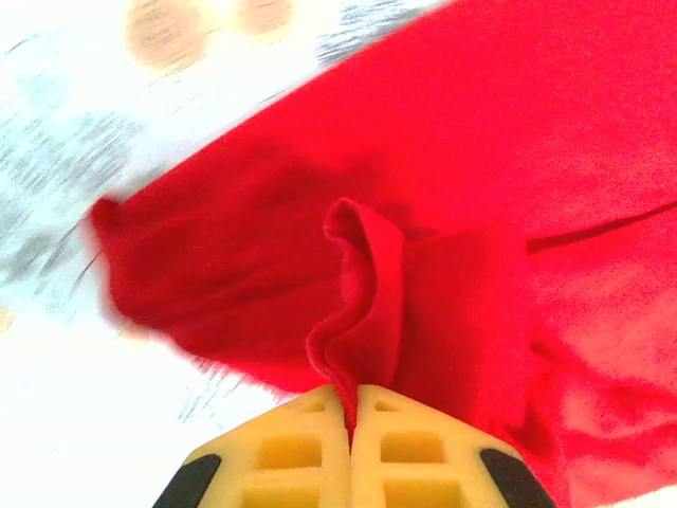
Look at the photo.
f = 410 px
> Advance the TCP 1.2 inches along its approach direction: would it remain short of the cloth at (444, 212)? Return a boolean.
True
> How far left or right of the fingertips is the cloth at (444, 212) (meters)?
0.036 meters right.
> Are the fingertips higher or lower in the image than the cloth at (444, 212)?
Lower.
